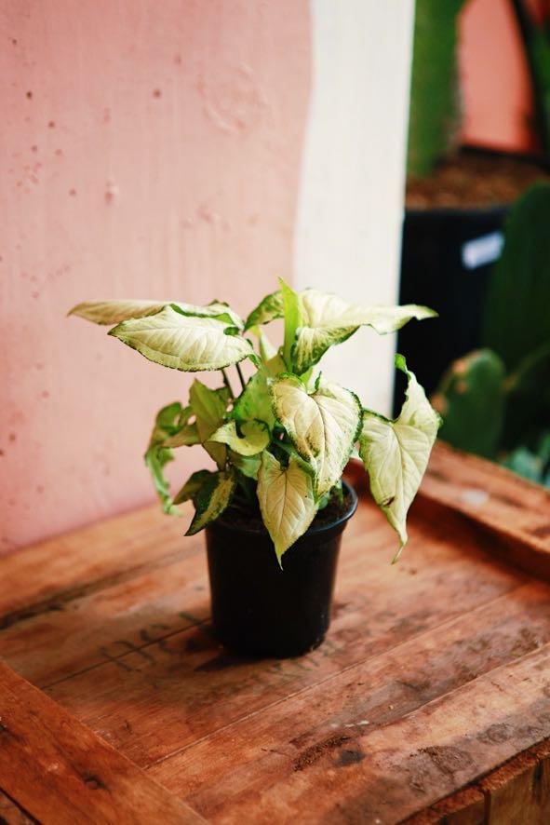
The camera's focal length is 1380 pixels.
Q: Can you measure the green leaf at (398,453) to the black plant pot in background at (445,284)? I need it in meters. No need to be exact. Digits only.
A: 0.91
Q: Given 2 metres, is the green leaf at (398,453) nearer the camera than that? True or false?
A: true
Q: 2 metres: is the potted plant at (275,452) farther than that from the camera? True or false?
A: false
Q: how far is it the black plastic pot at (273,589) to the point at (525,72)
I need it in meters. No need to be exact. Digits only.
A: 1.42
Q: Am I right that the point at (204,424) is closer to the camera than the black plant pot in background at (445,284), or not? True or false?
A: true
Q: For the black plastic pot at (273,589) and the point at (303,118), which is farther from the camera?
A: point at (303,118)
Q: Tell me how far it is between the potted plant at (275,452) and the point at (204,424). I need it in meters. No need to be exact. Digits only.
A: 0.06
